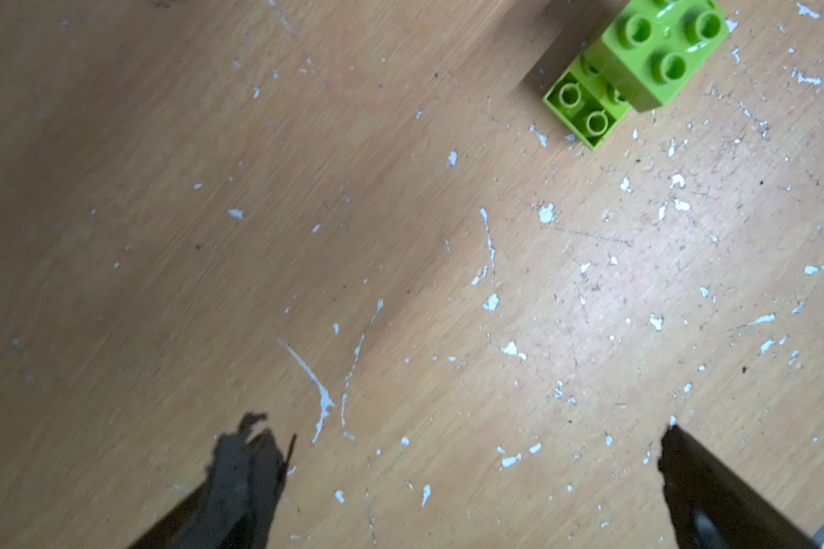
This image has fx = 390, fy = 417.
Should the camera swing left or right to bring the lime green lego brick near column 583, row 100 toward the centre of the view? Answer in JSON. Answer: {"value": "right"}
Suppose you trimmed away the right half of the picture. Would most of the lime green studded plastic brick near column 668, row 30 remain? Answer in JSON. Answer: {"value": "no"}
